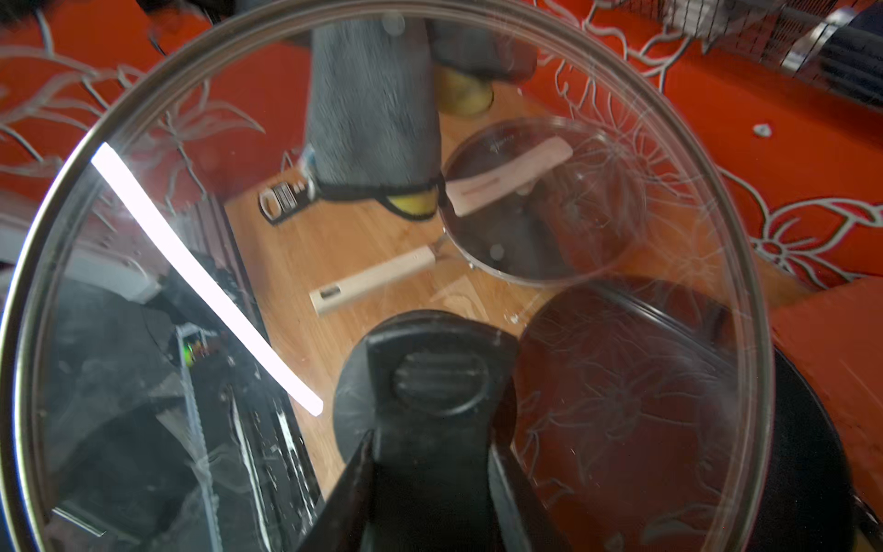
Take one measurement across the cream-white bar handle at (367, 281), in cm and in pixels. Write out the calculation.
Physical span ≈ 16.8 cm
Edges: (313, 304), (435, 255)
Apparent span = √((435 − 313)² + (304 − 255)²) = 131 px
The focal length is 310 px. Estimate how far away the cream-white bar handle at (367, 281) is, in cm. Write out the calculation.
Distance from the camera = focal length × physical span / apparent span = 310 × 16.8 / 131 = 39.8 cm
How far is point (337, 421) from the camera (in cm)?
9.6
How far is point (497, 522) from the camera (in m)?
0.076
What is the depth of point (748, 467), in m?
0.136
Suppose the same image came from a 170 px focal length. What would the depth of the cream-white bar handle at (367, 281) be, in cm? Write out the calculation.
Distance from the camera = focal length × physical span / apparent span = 170 × 16.8 / 131 = 21.8 cm
